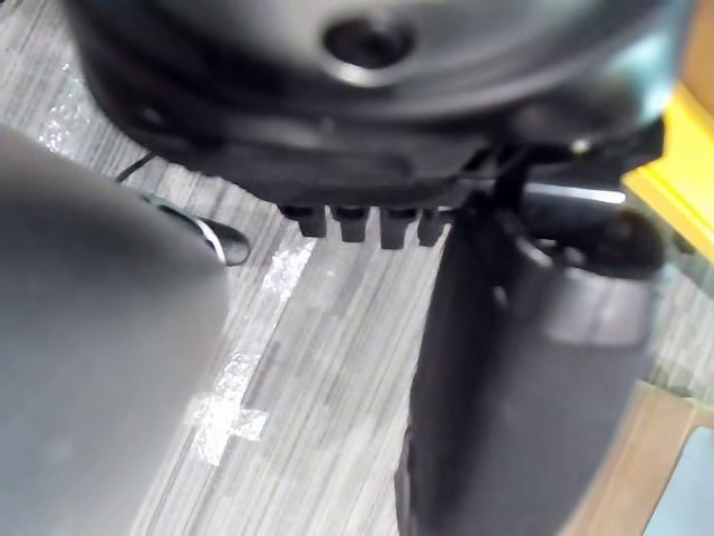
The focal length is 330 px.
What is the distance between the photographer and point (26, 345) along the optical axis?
109mm

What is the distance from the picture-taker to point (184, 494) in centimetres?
63.7

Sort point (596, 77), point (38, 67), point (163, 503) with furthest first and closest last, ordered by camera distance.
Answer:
point (163, 503), point (38, 67), point (596, 77)

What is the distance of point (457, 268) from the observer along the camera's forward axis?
6.3 centimetres

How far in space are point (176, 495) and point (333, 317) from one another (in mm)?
447

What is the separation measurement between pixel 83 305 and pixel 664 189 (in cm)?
89.7

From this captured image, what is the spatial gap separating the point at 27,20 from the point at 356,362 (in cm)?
76.1

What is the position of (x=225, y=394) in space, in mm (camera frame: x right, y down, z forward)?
(-275, 204, 625)

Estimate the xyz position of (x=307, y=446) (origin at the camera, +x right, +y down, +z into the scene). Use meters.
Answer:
(-0.137, 0.337, 0.702)

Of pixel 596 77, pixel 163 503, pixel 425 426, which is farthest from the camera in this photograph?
pixel 163 503

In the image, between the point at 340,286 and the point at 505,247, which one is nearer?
the point at 505,247

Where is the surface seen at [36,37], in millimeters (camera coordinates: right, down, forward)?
(-489, -363, 458)

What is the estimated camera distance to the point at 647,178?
25.45 inches

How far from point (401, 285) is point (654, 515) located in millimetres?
820

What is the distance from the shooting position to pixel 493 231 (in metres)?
0.054

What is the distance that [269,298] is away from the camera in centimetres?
61.8

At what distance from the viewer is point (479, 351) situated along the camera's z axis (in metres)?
0.055

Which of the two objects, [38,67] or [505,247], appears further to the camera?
[38,67]

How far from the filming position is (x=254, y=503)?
688 millimetres

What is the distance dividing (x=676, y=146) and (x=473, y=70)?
854 mm

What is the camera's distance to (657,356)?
1.024 meters

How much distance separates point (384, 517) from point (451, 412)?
92.3 cm

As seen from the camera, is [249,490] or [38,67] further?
[249,490]
